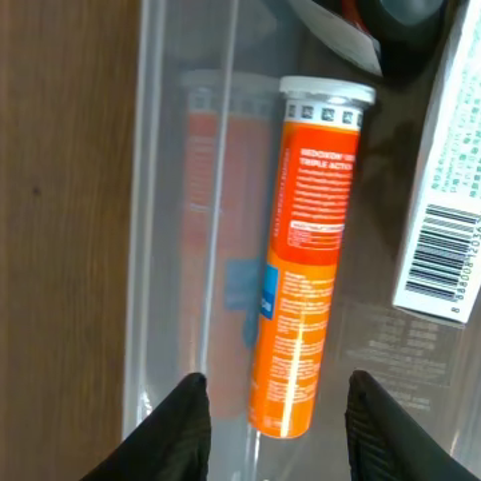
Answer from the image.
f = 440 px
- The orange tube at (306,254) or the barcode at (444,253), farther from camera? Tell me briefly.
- The orange tube sits farther back.
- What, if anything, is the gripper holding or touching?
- The gripper does not appear to be holding anything.
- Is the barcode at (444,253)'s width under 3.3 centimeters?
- yes
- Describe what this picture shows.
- Two black gripper fingers reach over a clear plastic bin holding an orange tube with a white cap, a white box with a barcode and a shiny black object, with a brown wooden surface beside the bin.
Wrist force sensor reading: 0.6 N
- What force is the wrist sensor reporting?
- The wrist sensor is reporting 0.6 N.
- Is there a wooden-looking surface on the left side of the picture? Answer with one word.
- Yes
